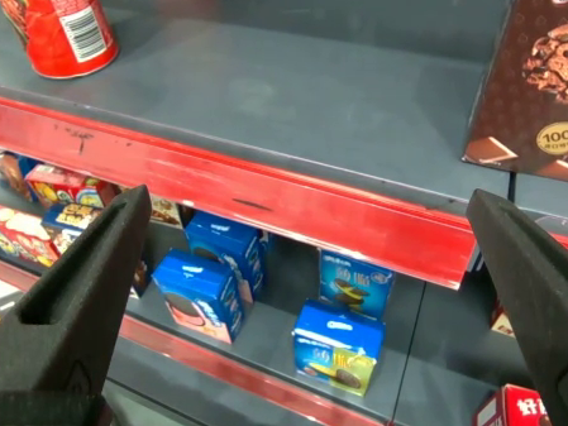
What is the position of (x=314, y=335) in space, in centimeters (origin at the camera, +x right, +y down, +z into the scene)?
(3.4, 13.7, 46.1)

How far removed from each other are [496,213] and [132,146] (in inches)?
9.17

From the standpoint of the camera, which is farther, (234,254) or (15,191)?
(15,191)

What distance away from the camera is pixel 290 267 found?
0.663 metres

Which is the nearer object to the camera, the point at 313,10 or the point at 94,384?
the point at 94,384

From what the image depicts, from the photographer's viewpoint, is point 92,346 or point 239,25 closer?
point 92,346

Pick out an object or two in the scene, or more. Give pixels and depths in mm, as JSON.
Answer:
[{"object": "red shelf lip", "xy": [258, 176], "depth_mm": 247}]

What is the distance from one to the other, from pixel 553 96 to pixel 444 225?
3.01 inches

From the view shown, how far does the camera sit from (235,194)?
262mm

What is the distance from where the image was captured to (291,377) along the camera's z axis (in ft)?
1.833

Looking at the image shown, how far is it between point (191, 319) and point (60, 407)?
54.5cm

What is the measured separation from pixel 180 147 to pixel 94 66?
0.120 meters

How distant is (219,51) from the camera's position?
0.332 metres

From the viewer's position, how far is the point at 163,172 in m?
0.277

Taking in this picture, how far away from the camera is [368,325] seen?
0.460 metres

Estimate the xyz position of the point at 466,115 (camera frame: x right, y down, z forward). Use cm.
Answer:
(11.3, -6.1, 25.7)

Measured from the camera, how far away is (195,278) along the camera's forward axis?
1.733 feet

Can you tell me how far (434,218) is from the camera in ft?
0.709
